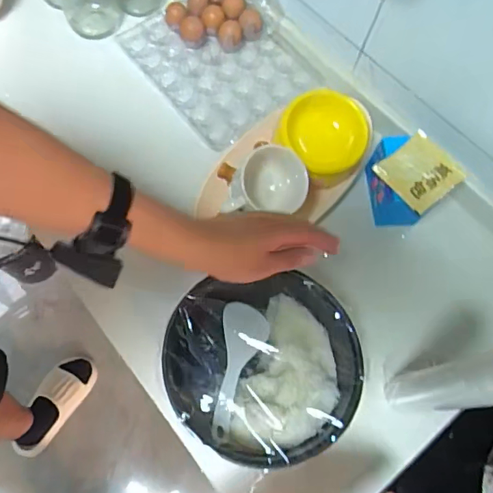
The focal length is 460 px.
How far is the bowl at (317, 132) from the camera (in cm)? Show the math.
Opposite edges: (275, 133), (371, 133)
Physical span ≈ 13.7 cm
Span in the image = 371 - 275 = 96 px
Depth = focal length × physical span / span in the image = 460 × 13.7 / 96 = 65.6 cm
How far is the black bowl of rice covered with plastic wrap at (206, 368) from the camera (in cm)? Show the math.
Opposite edges: (161, 369), (364, 369)
Physical span ≈ 24.2 cm
Span in the image = 364 - 161 = 203 px
Depth = focal length × physical span / span in the image = 460 × 24.2 / 203 = 54.8 cm
